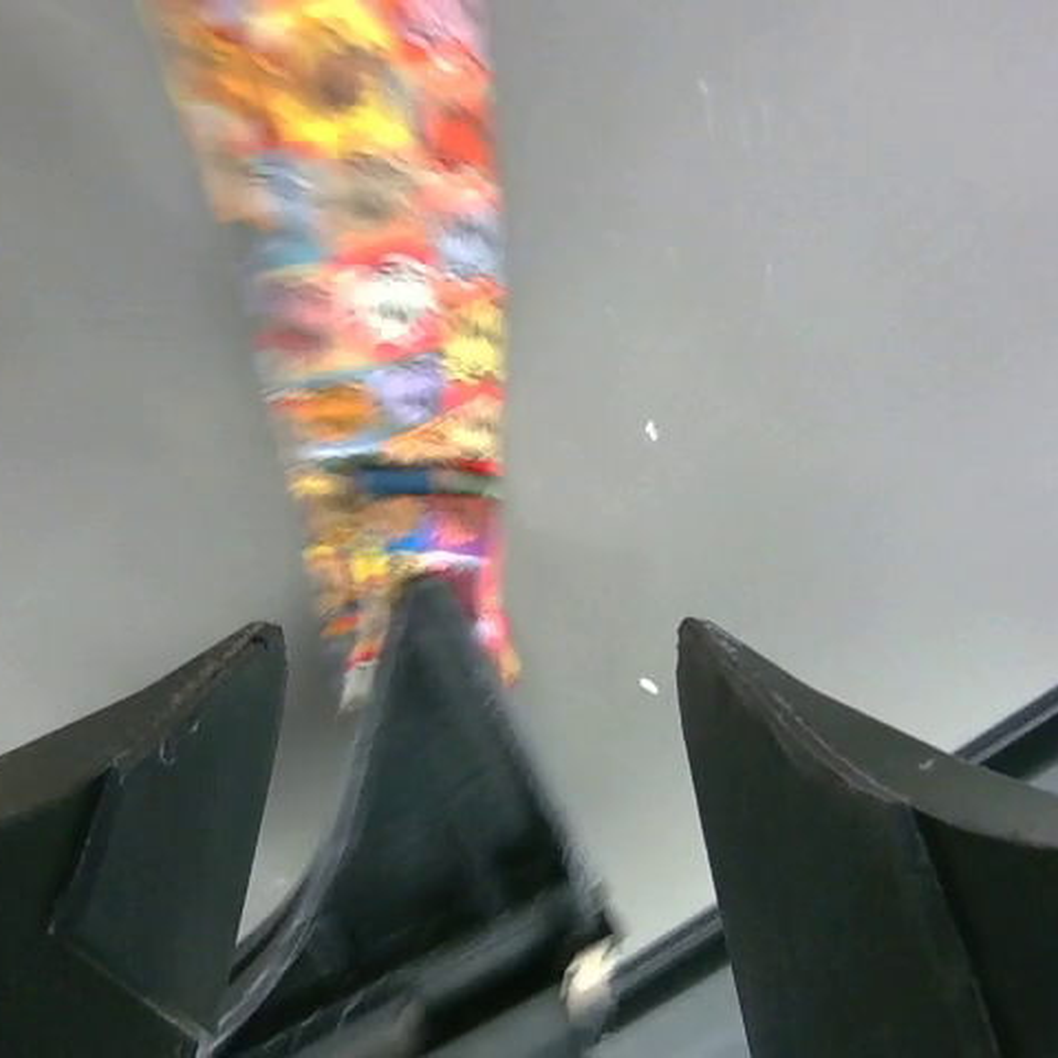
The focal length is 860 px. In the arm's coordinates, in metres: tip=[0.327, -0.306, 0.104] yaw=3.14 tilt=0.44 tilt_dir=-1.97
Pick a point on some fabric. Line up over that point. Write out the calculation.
Fabric: pixel (336, 115)
Going straight down, the gripper lands at: (429, 480)
Gap right in the image ≈ -0.016 m
Gap up in the image ≈ 0.082 m
Image right, in the arm's axes = (cos(yaw), sin(yaw)) = (cos(3.14), sin(3.14)) = (-1.000, 0.002)
Image up, in the arm's axes = (-sin(yaw), cos(yaw)) = (-0.002, -1.000)
Move = gap right * image right + gap up * image up = -0.016 * (-1.000, 0.002) + 0.082 * (-0.002, -1.000) = (0.016, -0.082) m
Goal = tip + move = (0.327, -0.306) + (0.016, -0.082) = (0.343, -0.388) m
Distance to move = sqrt(0.016^2 + (-0.082)^2) = 0.084 m
Lined up already (within 0.02 m)? 0.084 >= 0.02, so no
